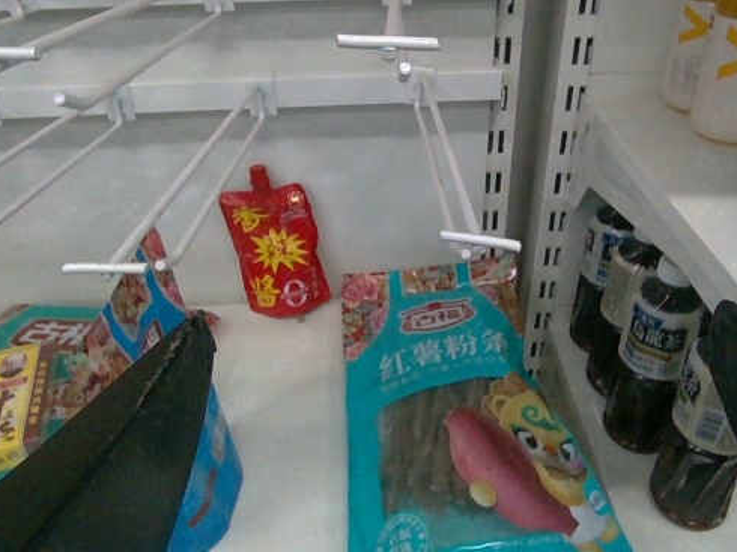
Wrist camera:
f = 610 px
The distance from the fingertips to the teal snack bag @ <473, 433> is 41.1 cm.
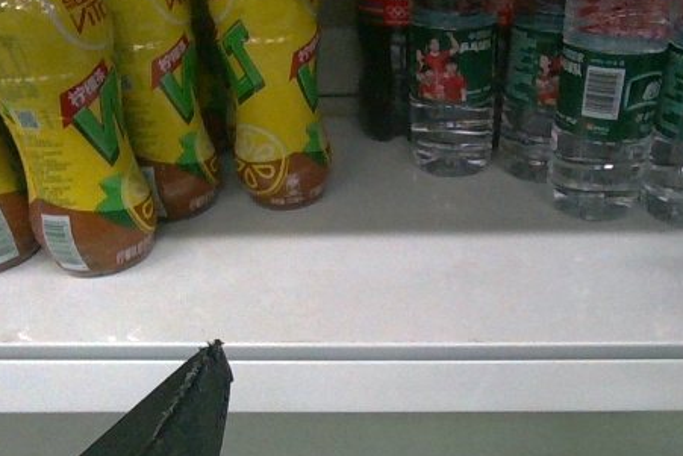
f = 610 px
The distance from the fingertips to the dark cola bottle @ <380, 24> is 42.7 cm.
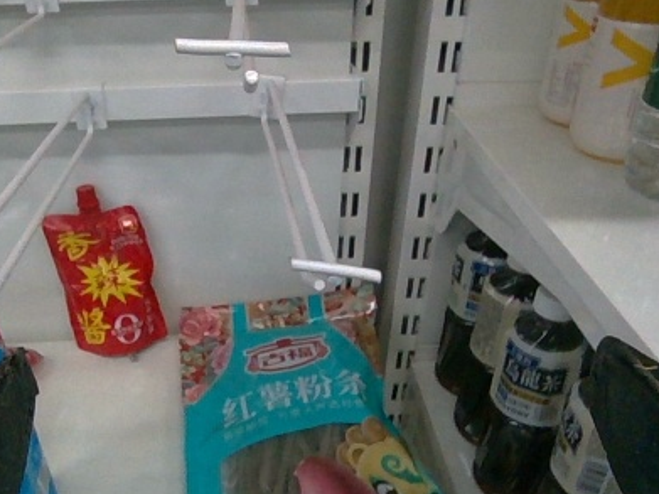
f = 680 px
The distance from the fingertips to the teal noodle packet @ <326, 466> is 42.3 cm.
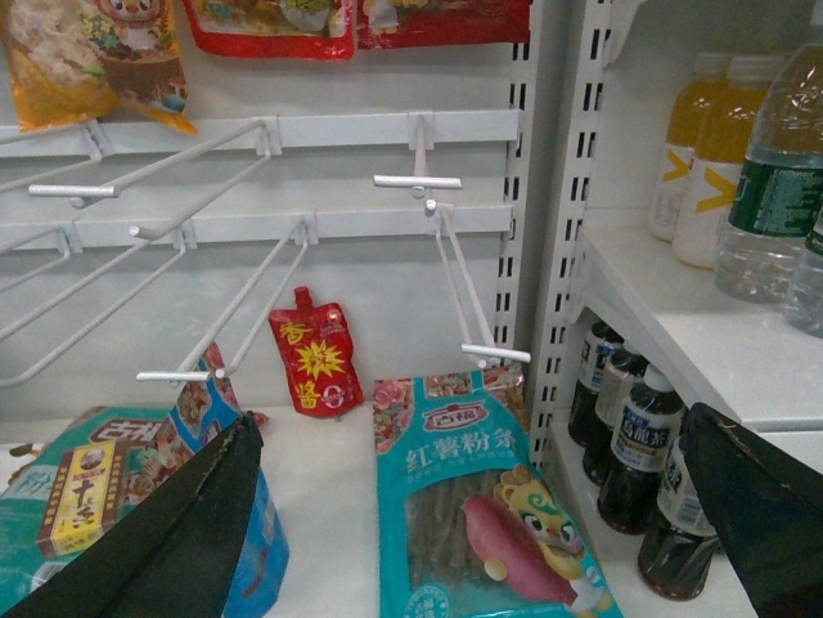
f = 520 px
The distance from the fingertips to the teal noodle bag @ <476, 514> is 41.2 cm.
